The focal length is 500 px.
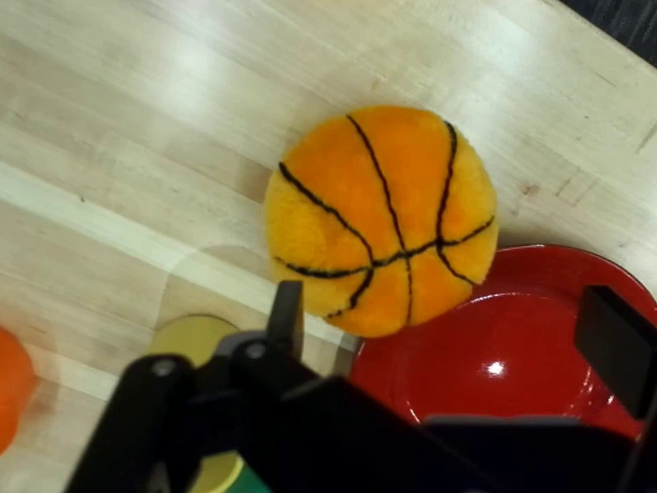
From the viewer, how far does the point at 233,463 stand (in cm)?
30.9

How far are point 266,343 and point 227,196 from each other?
250 mm

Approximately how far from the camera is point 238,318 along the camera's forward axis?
391mm

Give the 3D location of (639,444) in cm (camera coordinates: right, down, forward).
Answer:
(4.8, 3.1, 7.6)

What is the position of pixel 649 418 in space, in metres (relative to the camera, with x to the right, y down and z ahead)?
(0.055, 0.030, 0.085)

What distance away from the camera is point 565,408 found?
0.42 meters

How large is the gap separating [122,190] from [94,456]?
0.29 m

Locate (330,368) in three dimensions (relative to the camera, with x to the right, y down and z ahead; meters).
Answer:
(0.002, 0.098, 0.406)

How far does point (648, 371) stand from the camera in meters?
0.12

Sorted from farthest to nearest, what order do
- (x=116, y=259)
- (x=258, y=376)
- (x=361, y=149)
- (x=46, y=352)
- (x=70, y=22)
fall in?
(x=46, y=352), (x=116, y=259), (x=70, y=22), (x=361, y=149), (x=258, y=376)

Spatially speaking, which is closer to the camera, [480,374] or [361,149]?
[361,149]

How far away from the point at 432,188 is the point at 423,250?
33 mm

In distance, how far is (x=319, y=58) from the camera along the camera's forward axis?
0.32 m

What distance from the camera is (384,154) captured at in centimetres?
25.9

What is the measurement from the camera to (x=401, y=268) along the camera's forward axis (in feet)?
0.86

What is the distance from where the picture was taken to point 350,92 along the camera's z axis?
0.33 metres

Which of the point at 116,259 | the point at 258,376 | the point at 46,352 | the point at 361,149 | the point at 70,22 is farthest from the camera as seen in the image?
the point at 46,352

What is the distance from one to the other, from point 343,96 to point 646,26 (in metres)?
1.24

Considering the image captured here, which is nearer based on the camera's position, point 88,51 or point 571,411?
point 88,51

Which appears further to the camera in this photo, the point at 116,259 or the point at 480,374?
the point at 480,374

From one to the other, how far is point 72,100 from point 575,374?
427mm

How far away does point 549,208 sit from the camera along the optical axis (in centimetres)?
36.2

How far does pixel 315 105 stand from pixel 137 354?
0.777 feet
